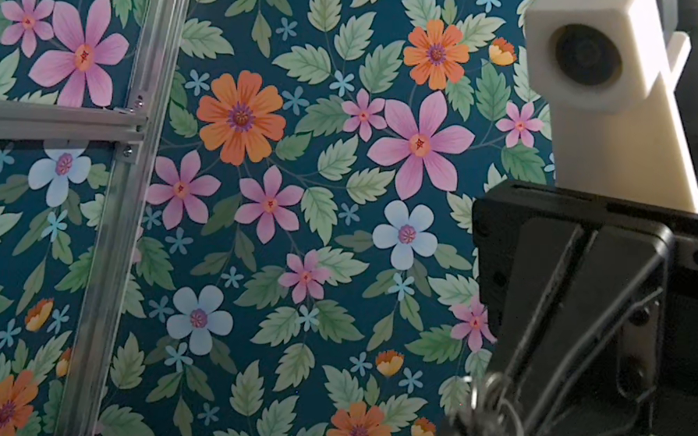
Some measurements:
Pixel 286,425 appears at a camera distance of 79.9cm.
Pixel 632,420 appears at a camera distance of 15.5cm.
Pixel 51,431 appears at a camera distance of 81.3cm.
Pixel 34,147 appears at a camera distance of 64.5cm.
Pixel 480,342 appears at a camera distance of 73.1cm.
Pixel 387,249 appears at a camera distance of 74.0cm.
